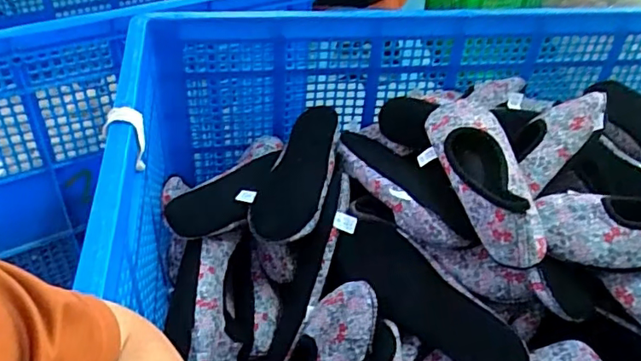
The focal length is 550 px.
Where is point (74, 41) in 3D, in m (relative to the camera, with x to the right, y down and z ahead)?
(-0.363, -0.206, 0.814)

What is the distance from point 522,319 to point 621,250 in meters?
0.140

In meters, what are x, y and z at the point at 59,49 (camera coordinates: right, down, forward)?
(-0.384, -0.192, 0.811)

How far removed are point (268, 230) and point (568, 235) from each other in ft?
1.195

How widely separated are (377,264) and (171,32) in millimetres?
450

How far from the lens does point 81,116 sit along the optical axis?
0.875 metres

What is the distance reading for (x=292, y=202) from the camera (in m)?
0.764

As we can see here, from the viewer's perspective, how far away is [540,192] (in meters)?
0.704

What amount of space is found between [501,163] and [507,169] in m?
0.016

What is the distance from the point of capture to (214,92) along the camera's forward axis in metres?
0.892

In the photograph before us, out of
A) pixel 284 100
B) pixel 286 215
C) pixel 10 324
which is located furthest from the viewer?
pixel 284 100

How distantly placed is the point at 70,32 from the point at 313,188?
0.421 metres

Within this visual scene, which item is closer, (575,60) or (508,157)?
(508,157)

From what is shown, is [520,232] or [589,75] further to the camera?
[589,75]

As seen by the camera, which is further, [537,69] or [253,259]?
[537,69]

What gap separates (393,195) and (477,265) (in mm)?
134

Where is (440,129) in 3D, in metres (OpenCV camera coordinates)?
(0.154, -0.065, 0.708)

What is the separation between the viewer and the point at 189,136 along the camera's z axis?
3.087 feet

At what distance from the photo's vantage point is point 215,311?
2.286 ft

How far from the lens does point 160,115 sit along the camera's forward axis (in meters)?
0.914

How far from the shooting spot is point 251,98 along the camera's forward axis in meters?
0.906

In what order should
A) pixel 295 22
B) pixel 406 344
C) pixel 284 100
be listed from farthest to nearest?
pixel 284 100 > pixel 295 22 > pixel 406 344

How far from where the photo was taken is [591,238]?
624 mm
